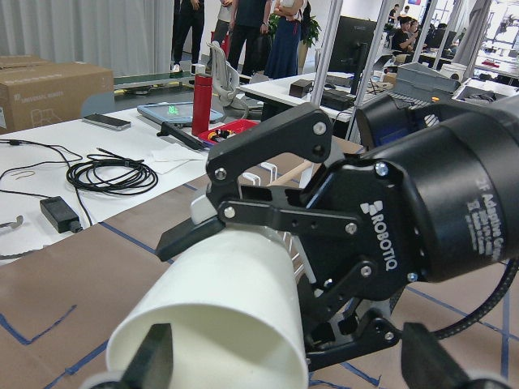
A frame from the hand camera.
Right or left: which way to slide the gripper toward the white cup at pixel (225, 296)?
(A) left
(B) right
A
